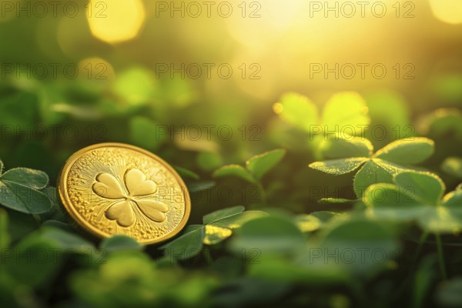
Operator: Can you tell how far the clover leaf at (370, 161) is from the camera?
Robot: 171 mm
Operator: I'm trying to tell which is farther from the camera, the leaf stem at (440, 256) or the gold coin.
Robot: the gold coin
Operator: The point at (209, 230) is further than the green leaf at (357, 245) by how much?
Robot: 28 mm
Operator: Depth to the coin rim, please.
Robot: 156 mm
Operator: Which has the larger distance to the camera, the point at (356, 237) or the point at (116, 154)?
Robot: the point at (116, 154)
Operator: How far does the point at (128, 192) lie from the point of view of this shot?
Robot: 169 mm
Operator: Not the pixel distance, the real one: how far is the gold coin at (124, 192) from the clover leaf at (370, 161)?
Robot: 59 mm
